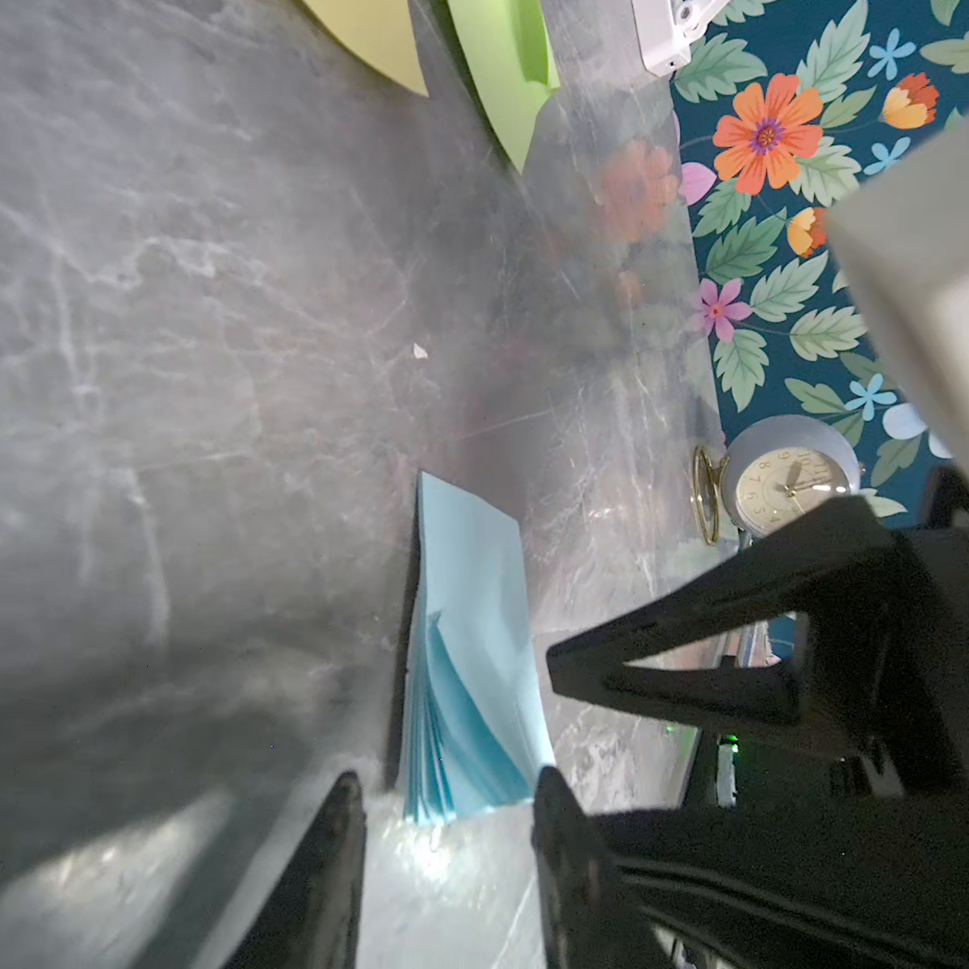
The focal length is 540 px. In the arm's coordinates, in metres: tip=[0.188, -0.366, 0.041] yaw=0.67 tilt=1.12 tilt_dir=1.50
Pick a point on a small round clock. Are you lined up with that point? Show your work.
Small round clock: pixel (788, 466)
Spot straight below the gripper: (349, 773)
Error right in the picture ≈ 0.351 m
Error up in the picture ≈ 0.137 m
Picture right, in the arm's axes = (cos(yaw), sin(yaw)) = (cos(0.67), sin(0.67)) = (0.784, 0.621)
Picture up, in the arm's axes = (-sin(yaw), cos(yaw)) = (-0.621, 0.784)
Move = error right · picture right + error up · picture up = 0.351 · (0.784, 0.621) + 0.137 · (-0.621, 0.784) = (0.190, 0.325) m
Goal = tip + move = (0.188, -0.366) + (0.190, 0.325) = (0.378, -0.041) m
Distance to move = √(0.190² + 0.325²) = 0.376 m
Lined up (within 0.02 m)? 0.376 ≥ 0.02, so no
